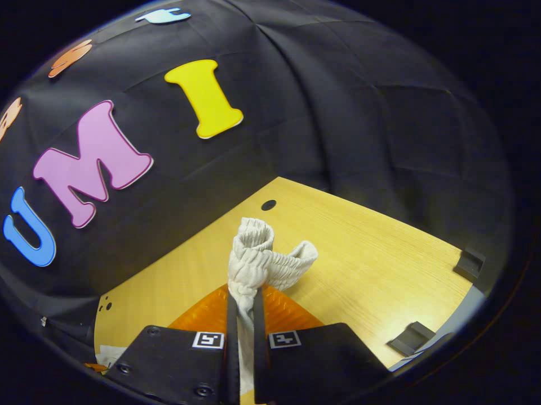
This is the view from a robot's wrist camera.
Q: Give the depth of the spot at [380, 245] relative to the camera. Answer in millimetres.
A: Roughly 295 millimetres
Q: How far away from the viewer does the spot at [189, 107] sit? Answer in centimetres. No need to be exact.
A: Roughly 46 centimetres
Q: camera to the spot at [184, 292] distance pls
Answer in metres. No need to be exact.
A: Roughly 0.38 metres
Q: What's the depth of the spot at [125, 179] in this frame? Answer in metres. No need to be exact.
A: Roughly 0.40 metres
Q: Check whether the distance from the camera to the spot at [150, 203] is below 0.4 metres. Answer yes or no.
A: No
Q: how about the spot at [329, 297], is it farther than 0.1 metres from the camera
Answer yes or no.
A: Yes
